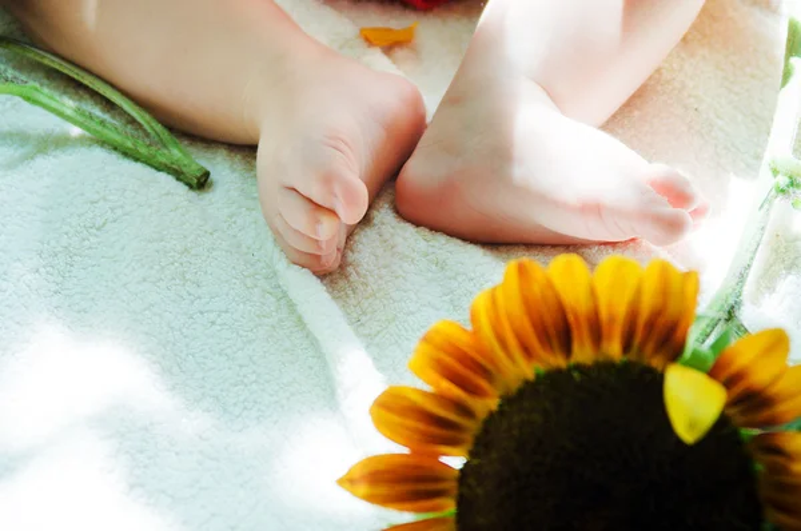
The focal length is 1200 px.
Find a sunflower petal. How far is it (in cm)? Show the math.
Location: (403, 483)
Edges: (342, 476), (457, 487)
Span in the image = √((457 − 342)² + (487 − 476)²) = 116 px
Physical span ≈ 3.2 cm
Depth = focal length × physical span / span in the image = 1200 × 3.2 / 116 = 33.1 cm
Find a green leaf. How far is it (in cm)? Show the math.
Location: (712, 346)
Edges: (682, 364), (738, 319)
Span in the image = √((738 − 682)² + (364 − 319)²) = 72 px
Physical span ≈ 1.9 cm
Depth = focal length × physical span / span in the image = 1200 × 1.9 / 72 = 31.7 cm
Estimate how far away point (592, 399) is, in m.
0.309
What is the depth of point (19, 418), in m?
0.459
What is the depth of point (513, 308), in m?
0.329
